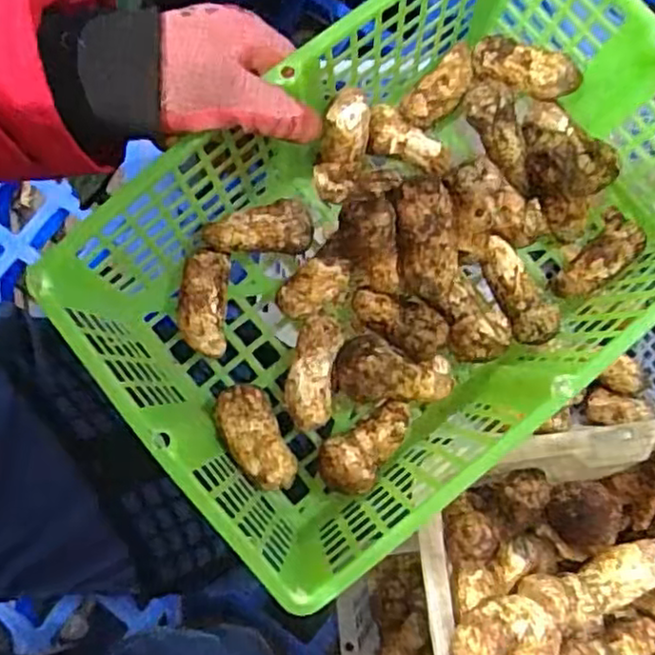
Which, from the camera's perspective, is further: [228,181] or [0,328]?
[0,328]

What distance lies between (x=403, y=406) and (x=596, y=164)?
0.194 m

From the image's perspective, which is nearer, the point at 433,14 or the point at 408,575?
the point at 433,14

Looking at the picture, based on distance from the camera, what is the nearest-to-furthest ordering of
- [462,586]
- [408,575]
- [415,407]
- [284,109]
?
[284,109], [462,586], [415,407], [408,575]

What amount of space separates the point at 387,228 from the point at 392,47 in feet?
0.375

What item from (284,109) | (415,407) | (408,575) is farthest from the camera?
(408,575)

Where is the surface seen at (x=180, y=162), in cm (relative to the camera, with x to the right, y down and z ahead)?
(-7.5, -8.5, 34.7)

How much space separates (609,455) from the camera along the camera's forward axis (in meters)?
0.384

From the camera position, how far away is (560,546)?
0.448m

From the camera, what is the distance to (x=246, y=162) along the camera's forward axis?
0.390 m

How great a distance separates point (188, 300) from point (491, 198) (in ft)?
0.614

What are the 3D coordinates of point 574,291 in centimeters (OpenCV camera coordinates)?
(15.5, -2.2, 42.5)

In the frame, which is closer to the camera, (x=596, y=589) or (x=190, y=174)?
(x=190, y=174)

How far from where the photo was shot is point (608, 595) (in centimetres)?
40.8

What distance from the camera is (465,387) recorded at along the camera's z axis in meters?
0.427

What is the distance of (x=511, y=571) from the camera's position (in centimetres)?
40.4

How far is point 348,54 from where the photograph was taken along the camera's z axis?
37.9 cm

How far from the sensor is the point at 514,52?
0.424 m

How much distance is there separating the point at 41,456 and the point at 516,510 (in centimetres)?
29.3

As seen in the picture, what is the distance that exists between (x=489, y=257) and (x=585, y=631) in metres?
0.230

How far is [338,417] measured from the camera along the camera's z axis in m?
0.422

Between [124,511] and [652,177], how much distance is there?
390 millimetres

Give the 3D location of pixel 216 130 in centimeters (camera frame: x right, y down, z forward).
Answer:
(-5.7, -10.0, 34.5)
